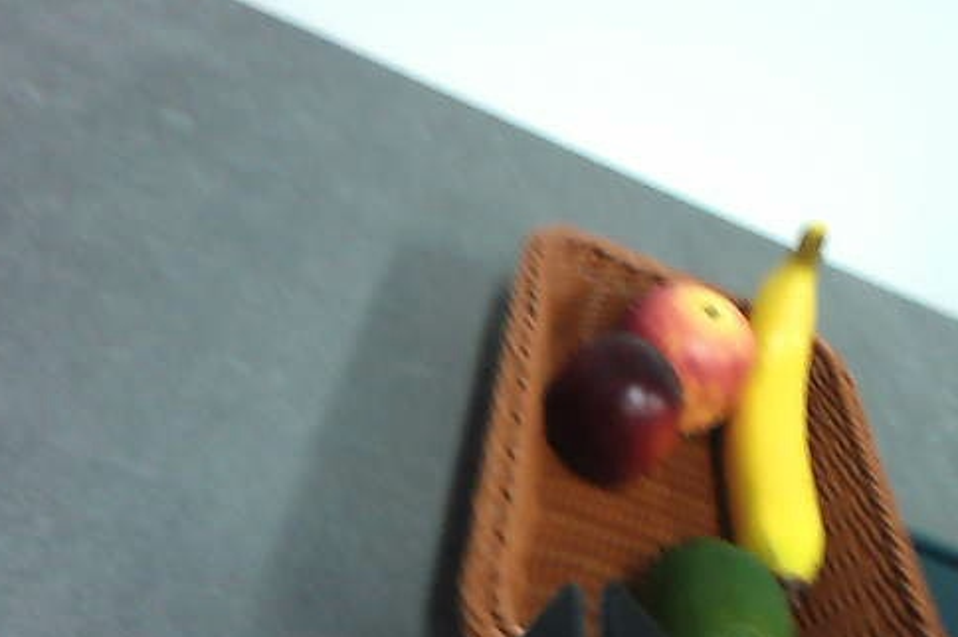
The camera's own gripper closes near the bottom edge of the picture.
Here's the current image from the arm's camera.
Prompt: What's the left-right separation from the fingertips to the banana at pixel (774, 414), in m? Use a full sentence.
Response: To be in line with the banana at pixel (774, 414), the fingertips should slide 0.088 m right.

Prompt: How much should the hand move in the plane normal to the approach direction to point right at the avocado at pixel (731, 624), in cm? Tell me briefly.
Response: Go 4.6 cm right and 11.0 cm down.

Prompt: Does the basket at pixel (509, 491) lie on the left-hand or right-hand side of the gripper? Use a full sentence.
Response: From the hand's current position, the basket at pixel (509, 491) is to the left.

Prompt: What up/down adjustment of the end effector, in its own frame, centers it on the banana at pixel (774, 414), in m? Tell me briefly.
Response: It's 0.092 m down.

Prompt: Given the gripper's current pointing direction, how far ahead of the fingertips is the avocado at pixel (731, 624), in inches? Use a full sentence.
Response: Measured along the approach axis, the fingertips are short of the avocado at pixel (731, 624) by 6.1 in.

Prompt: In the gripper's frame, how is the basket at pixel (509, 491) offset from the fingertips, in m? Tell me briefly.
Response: Go 0.030 m left, 0.068 m down and 0.171 m forward.

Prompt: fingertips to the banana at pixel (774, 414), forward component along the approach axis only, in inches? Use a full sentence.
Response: The banana at pixel (774, 414) lies ahead of the gripper tips, along the gripper axis, by 11.9 in.

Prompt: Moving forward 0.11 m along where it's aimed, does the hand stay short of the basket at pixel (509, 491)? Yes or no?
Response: Yes

